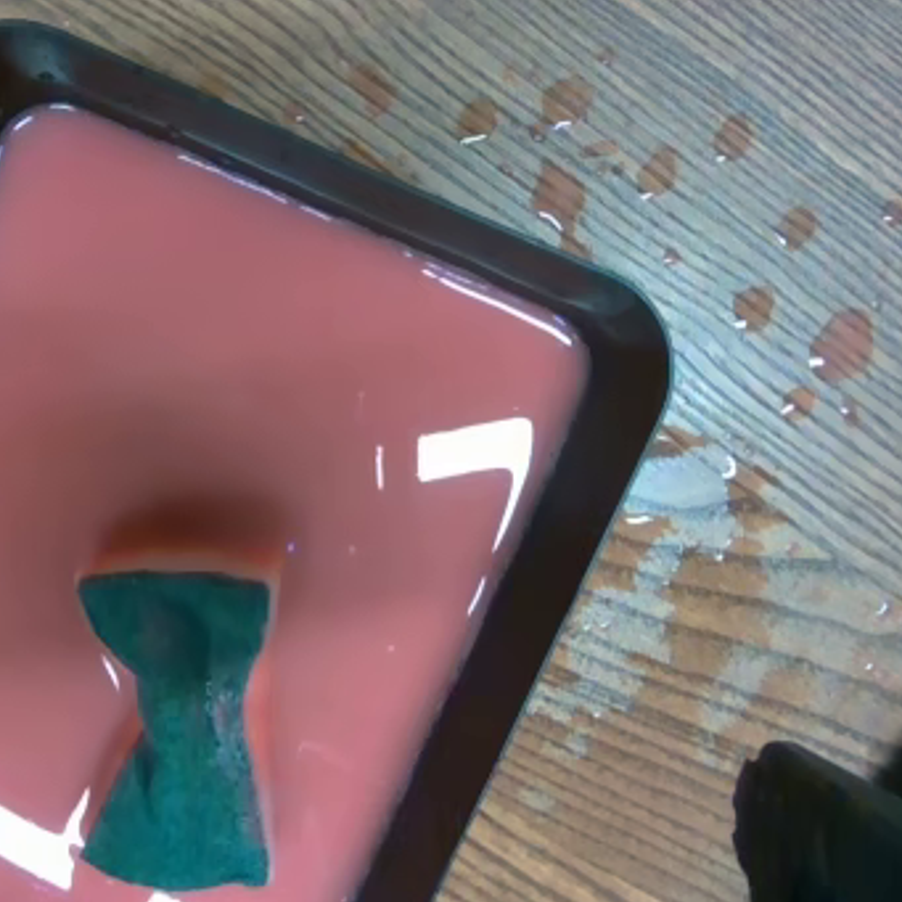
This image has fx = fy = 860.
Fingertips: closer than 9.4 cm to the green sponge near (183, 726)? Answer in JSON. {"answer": false}
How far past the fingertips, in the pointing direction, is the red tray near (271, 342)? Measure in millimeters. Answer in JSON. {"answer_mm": 157}
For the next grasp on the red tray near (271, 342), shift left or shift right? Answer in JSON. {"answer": "left"}
